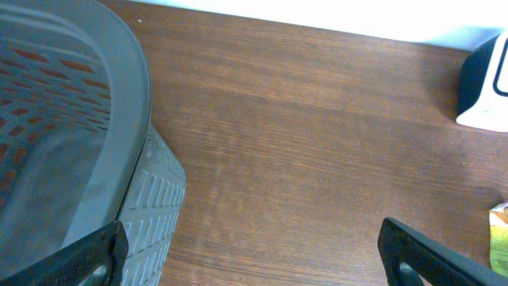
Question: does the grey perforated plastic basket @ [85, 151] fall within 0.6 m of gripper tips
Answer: yes

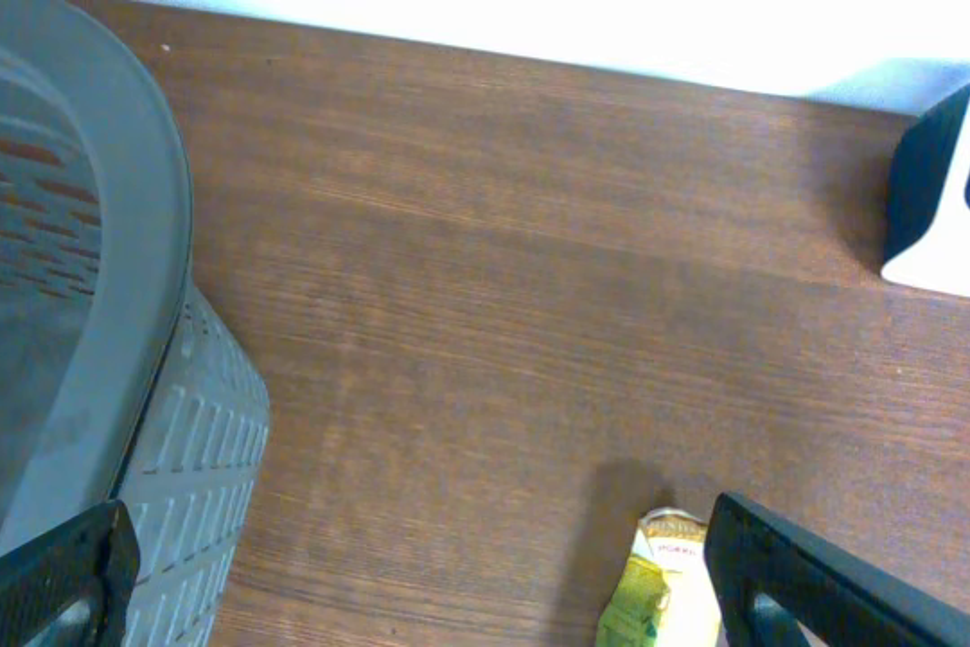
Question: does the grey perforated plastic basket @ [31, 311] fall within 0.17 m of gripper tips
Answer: no

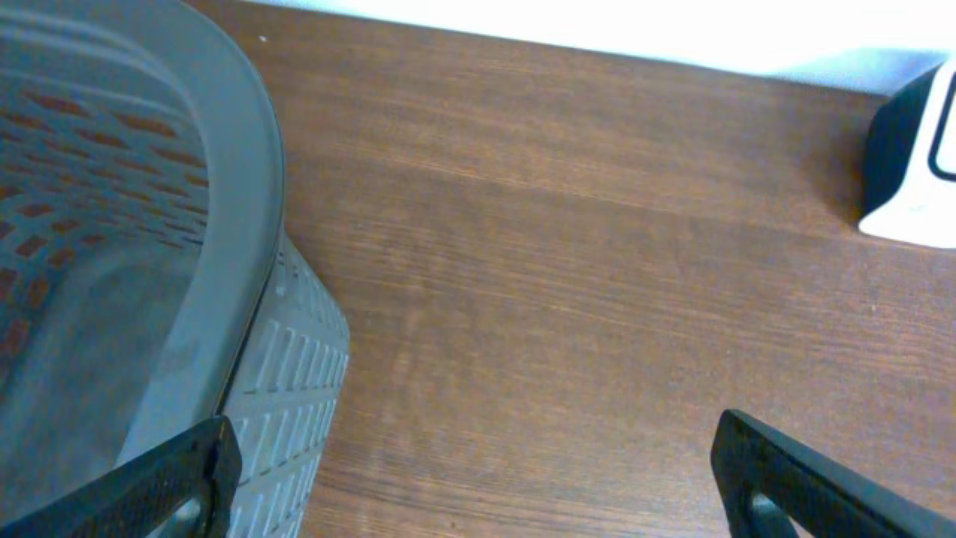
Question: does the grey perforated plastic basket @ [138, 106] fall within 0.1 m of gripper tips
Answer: no

